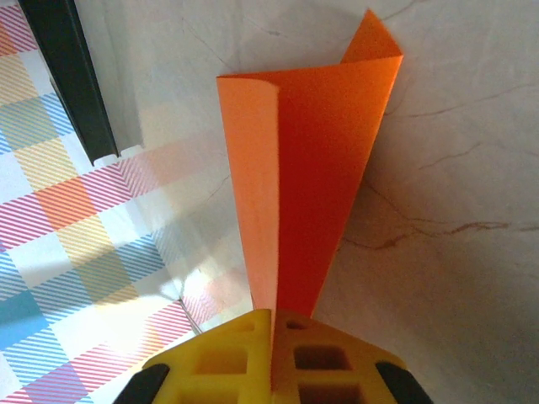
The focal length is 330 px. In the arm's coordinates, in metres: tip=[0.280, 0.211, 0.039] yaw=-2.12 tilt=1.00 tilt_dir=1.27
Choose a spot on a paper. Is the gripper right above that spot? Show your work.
Paper: at (316, 161)
Spot straight below the gripper: (310, 303)
Gap right in the picture ~ -0.002 m
Gap up in the picture ~ 0.048 m
Picture right, in the arm's axes = (cos(yaw), sin(yaw)) = (cos(-2.12), sin(-2.12)) = (-0.522, -0.853)
Picture up, in the arm's axes = (-sin(yaw), cos(yaw)) = (0.853, -0.522)
Move = gap right * picture right + gap up * picture up = -0.002 * (-0.522, -0.853) + 0.048 * (0.853, -0.522) = (0.042, -0.023) m
New position = tip + move = (0.280, 0.211) + (0.042, -0.023) = (0.322, 0.188) m
Length of the move = sqrt(0.042**2 + (-0.023)**2) = 0.048 m
Lined up (within 0.02 m)? 0.048 >= 0.02, so no
